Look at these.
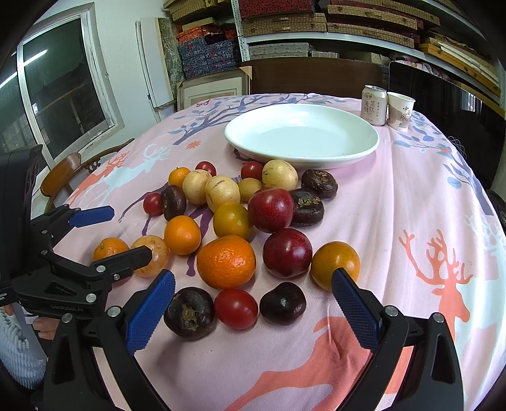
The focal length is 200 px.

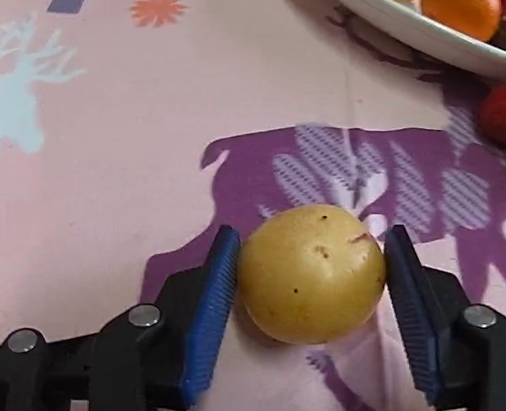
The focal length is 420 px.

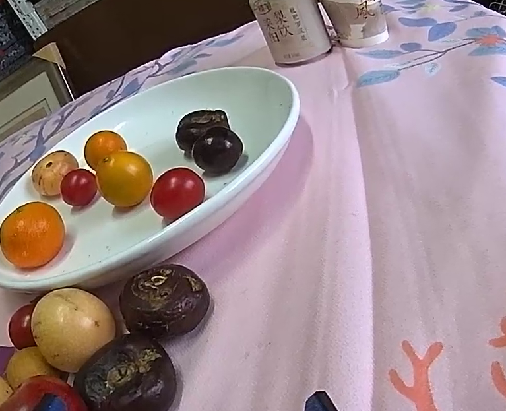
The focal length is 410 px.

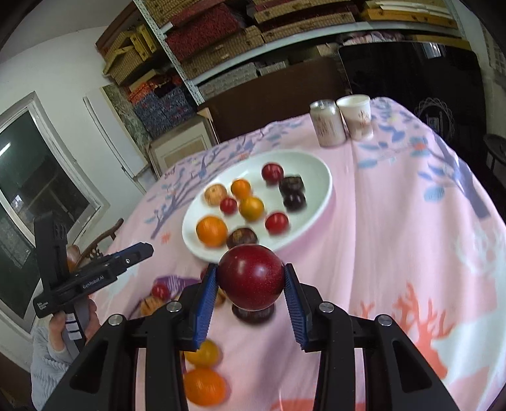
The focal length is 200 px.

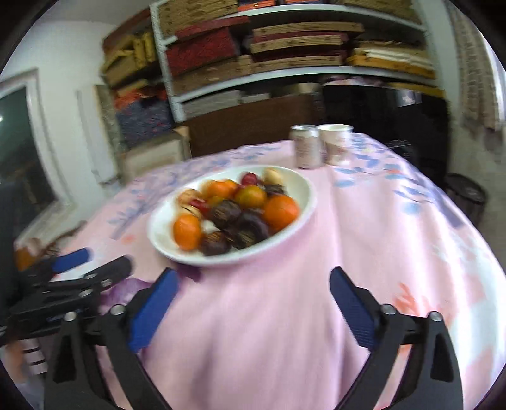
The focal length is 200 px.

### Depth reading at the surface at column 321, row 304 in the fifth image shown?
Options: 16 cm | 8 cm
16 cm

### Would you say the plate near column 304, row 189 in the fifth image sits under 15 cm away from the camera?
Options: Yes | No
No

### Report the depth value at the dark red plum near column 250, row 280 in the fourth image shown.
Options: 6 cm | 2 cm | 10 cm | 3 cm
10 cm

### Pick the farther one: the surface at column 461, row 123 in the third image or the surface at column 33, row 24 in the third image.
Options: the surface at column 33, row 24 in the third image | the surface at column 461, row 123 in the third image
the surface at column 33, row 24 in the third image

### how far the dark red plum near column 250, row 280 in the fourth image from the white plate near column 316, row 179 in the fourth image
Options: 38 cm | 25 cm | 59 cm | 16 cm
25 cm

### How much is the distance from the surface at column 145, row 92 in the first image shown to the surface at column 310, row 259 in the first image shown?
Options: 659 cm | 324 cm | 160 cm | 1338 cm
160 cm

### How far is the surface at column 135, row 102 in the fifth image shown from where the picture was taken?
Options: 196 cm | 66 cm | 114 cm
114 cm

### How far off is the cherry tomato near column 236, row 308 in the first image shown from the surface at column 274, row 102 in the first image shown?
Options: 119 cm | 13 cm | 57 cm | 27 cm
57 cm

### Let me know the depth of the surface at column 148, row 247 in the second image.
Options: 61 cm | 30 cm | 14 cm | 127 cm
14 cm

